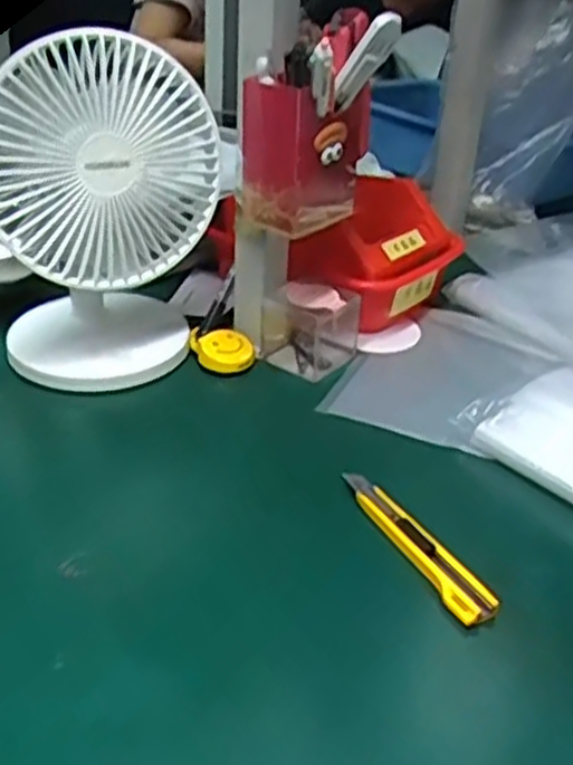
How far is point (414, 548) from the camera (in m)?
0.493
